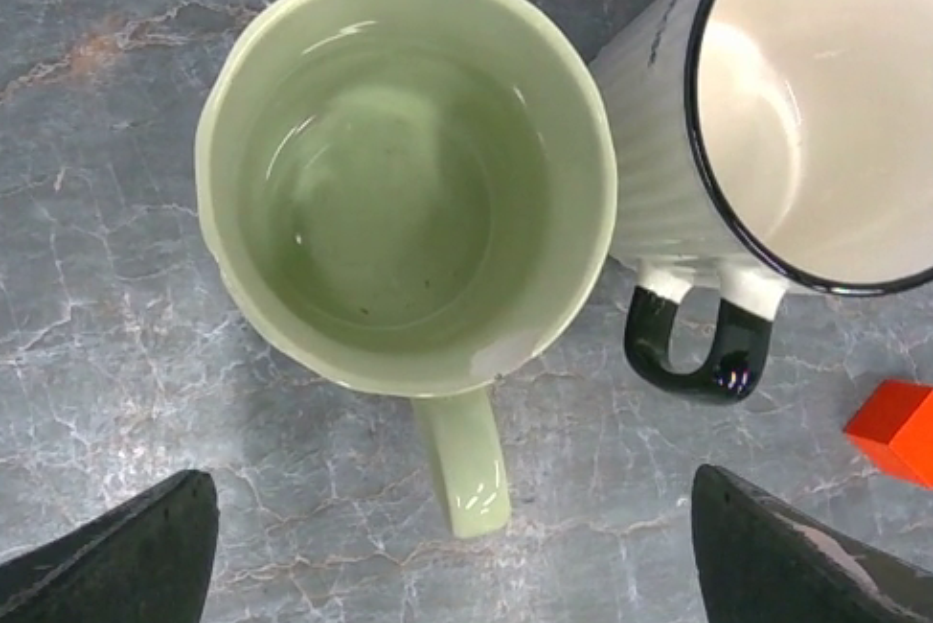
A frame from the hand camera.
Which is nearer to bumping into the bottom border of the picture: the mug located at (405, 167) or the handle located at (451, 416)?
(A) the mug (B) the handle

B

If the screen darkens row by row starting at the bottom, which of the mug or the handle goes dark first?
(A) the handle (B) the mug

A

